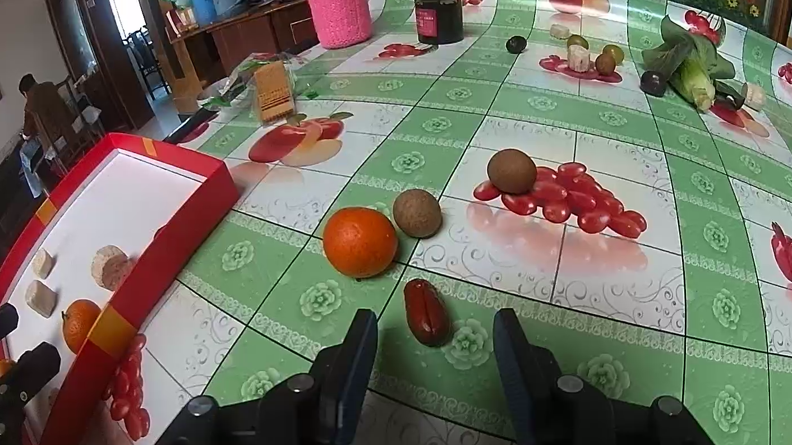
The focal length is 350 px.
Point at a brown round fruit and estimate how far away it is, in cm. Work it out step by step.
Location: (416, 215)
Edges: (410, 189), (422, 238)
Size in pixels = sqrt((422 - 410)**2 + (238 - 189)**2) = 50 px
Actual size ~ 2.3 cm
Distance = focal length * actual size / size in pixels = 350 * 2.3 / 50 = 16.1 cm
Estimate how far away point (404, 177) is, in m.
0.200
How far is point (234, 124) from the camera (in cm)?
29.0
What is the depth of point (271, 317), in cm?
14.5
